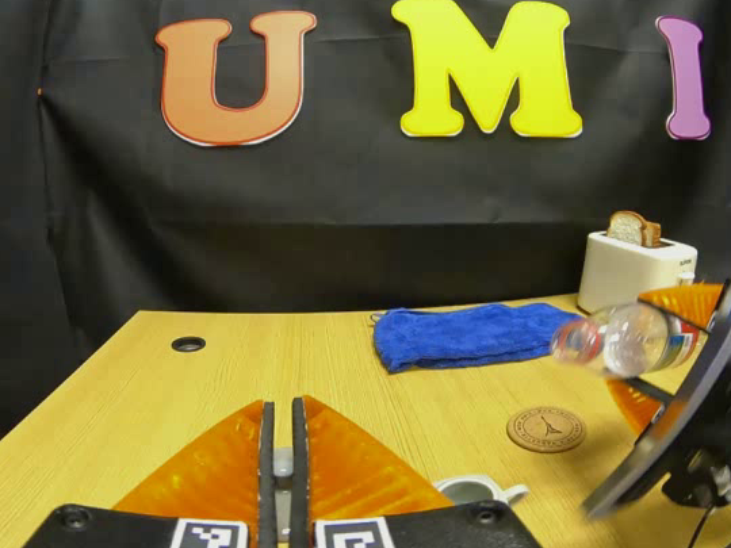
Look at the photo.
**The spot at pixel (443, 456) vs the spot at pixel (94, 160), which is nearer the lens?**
the spot at pixel (443, 456)

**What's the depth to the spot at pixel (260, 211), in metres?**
0.711 m

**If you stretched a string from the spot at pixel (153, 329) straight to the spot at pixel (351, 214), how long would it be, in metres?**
0.396 m

